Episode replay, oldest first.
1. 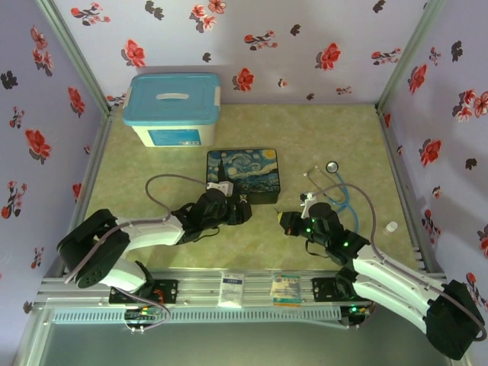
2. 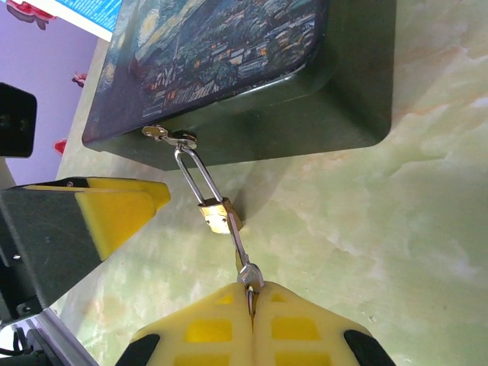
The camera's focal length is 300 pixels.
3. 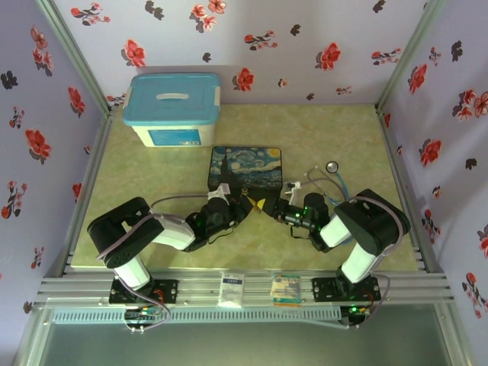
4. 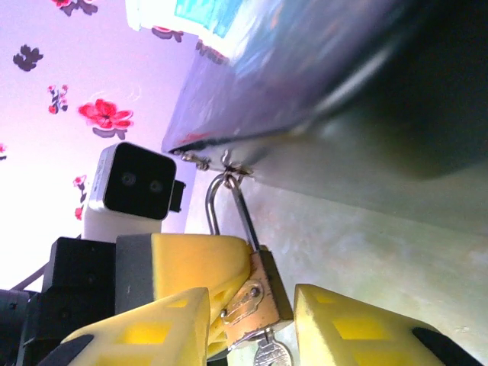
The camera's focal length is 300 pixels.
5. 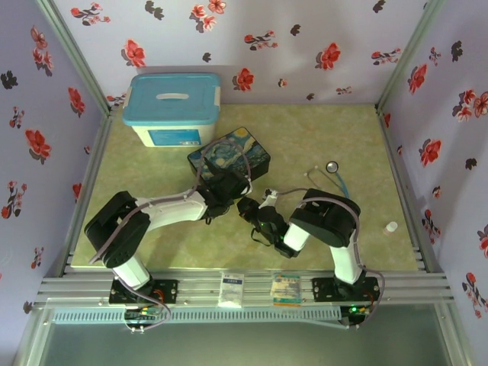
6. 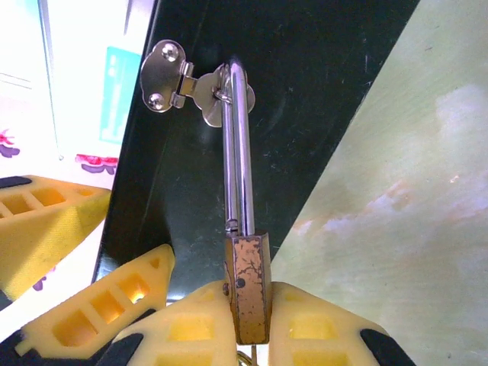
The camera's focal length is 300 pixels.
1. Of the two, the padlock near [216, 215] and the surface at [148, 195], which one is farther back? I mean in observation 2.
The padlock near [216, 215].
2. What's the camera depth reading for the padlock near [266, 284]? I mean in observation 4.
Roughly 10.1 centimetres.
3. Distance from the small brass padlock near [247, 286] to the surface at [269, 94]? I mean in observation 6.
Roughly 6.6 centimetres.
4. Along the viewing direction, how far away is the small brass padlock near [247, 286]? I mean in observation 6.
Roughly 7.7 centimetres.
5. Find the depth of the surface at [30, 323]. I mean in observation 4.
Roughly 12.5 centimetres.
